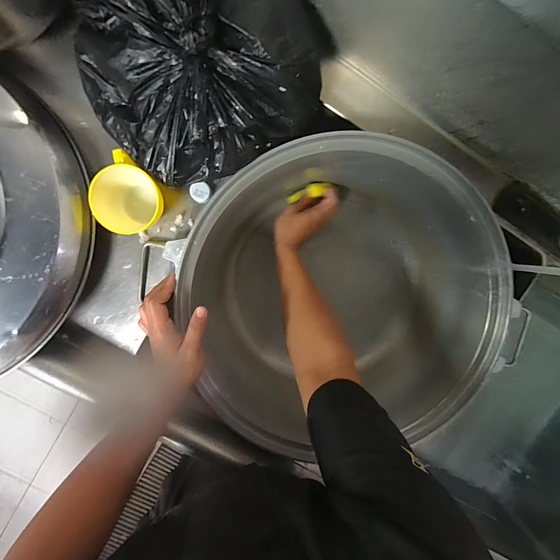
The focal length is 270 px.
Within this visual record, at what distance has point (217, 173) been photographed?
0.367 meters

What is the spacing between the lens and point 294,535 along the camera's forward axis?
227mm

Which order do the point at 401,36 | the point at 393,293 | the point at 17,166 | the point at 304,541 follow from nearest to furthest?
the point at 304,541 → the point at 401,36 → the point at 17,166 → the point at 393,293

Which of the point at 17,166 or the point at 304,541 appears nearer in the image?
the point at 304,541

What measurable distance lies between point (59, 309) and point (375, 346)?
605 millimetres

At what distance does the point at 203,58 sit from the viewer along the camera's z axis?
0.298 m

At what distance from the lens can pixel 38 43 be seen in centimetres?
37.4

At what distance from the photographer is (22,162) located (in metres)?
0.346

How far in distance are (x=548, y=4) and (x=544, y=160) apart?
7.82 inches

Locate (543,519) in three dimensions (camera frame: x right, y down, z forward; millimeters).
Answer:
(637, 577, 652)

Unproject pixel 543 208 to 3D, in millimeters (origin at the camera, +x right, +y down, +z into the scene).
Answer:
(412, -111, 422)

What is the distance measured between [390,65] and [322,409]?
45.2cm

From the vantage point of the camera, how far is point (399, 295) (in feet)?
2.040

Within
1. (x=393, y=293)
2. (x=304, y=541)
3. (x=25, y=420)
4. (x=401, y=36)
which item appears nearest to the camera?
(x=304, y=541)

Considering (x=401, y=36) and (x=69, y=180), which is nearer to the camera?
(x=401, y=36)

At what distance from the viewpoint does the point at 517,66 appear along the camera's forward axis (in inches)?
10.87

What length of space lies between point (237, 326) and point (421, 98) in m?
0.498

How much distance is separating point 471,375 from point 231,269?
0.480 metres

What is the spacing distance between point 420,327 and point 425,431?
0.689ft

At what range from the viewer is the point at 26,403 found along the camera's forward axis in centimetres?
135.1

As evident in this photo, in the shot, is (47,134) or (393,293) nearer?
(47,134)

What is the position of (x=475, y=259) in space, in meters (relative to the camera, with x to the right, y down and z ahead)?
(0.324, -0.035, 0.447)

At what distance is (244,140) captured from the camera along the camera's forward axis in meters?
0.350
